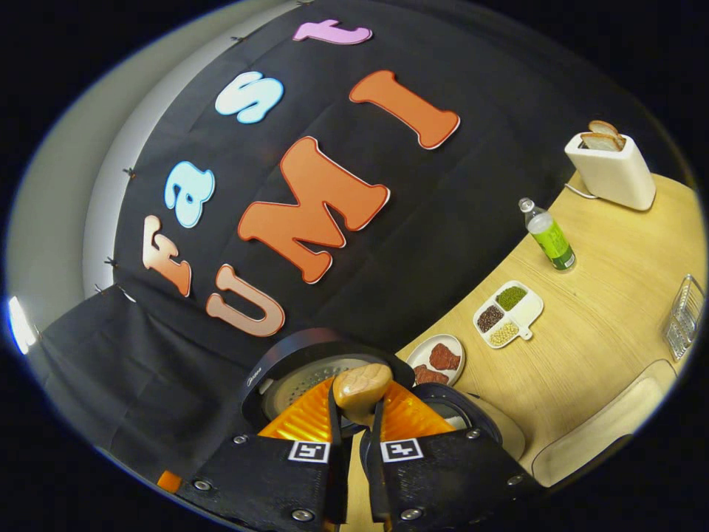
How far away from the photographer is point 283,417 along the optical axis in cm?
8.6

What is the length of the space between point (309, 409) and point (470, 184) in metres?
0.658

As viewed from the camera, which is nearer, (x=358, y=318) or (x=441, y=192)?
(x=441, y=192)

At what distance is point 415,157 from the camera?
539 mm

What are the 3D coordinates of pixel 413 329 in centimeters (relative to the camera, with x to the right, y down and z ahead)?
(20.5, 24.5, 77.0)

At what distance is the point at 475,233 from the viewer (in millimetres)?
609

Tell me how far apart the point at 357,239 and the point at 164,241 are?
0.760 metres

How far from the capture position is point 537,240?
37.3 cm

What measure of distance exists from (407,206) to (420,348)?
1.532 feet

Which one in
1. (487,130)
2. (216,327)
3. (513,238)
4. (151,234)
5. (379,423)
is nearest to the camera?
(379,423)

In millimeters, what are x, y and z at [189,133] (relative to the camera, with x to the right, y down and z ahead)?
(-553, -514, 530)

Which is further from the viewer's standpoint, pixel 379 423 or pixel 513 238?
pixel 513 238

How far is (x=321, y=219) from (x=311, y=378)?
18.89 inches

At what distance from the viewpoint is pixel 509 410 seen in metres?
0.288

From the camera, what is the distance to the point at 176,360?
74.1 cm

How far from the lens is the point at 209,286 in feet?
2.538

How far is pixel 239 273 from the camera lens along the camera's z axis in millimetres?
731

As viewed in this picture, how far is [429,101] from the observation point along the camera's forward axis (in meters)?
0.463

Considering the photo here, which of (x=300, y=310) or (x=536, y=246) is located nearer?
(x=536, y=246)

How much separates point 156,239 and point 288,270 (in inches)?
24.39

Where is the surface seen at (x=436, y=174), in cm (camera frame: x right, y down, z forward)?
(21.4, -27.2, 55.4)

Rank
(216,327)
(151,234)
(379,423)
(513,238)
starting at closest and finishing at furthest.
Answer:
1. (379,423)
2. (513,238)
3. (151,234)
4. (216,327)

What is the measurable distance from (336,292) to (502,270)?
0.511 m
